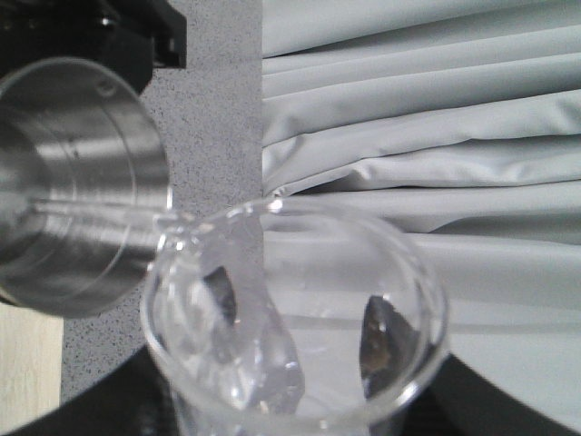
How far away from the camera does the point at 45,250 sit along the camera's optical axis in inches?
3.75

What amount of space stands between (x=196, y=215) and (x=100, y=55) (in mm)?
339

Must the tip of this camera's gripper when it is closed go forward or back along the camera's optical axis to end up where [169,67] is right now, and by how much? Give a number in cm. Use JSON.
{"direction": "forward", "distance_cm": 4.1}

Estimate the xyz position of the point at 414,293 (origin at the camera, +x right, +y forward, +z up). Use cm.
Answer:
(6.3, 23.2, -4.4)

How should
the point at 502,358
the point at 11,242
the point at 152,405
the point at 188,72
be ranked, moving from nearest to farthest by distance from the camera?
1. the point at 152,405
2. the point at 11,242
3. the point at 188,72
4. the point at 502,358

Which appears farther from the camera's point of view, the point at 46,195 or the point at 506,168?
the point at 506,168

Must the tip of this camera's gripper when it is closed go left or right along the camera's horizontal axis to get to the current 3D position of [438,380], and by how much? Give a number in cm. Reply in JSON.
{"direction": "right", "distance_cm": 2.4}

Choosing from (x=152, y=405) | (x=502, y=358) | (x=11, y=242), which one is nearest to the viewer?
(x=152, y=405)

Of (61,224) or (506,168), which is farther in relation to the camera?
(506,168)

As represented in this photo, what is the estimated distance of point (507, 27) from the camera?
20.38 inches

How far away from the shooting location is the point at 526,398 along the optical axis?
503mm

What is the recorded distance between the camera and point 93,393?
7.2cm

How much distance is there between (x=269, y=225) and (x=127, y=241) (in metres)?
0.05

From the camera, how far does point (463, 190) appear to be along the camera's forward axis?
49.1 centimetres

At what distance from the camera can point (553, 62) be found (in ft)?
1.53

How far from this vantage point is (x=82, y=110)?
0.09 meters

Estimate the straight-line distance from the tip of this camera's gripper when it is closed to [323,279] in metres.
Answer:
0.02

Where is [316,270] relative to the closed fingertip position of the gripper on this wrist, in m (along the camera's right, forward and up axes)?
(0.006, 0.012, 0.014)

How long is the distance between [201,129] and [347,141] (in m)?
0.18

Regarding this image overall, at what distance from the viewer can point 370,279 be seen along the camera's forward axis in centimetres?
13.5

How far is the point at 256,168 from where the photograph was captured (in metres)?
0.57

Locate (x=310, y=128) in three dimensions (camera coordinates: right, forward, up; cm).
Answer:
(2.2, 57.9, 10.4)

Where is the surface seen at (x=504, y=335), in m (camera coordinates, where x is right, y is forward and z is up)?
(0.246, 0.525, -0.149)

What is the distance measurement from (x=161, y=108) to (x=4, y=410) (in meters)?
0.25

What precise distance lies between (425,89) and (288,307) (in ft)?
1.51

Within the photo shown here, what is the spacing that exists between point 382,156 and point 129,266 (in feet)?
1.48
